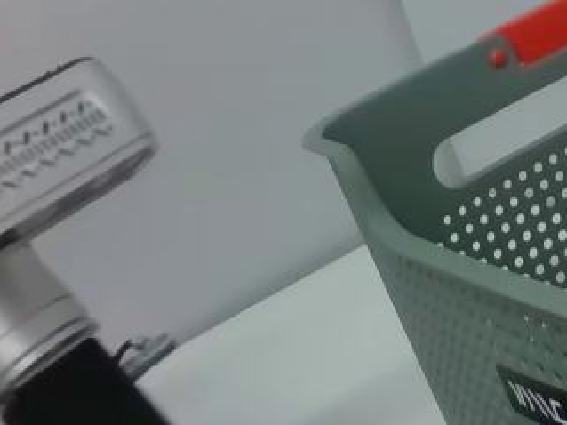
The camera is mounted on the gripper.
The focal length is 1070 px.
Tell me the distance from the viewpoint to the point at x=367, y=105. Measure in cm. 52.2 centimeters.
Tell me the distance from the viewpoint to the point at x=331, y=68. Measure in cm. 91.5 centimeters.
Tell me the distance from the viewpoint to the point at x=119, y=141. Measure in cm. 44.8 centimeters.
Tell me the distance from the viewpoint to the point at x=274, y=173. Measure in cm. 91.7 centimeters.
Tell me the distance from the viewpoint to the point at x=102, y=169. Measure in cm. 44.4 centimeters.
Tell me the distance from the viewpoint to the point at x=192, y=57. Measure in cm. 87.5 centimeters.
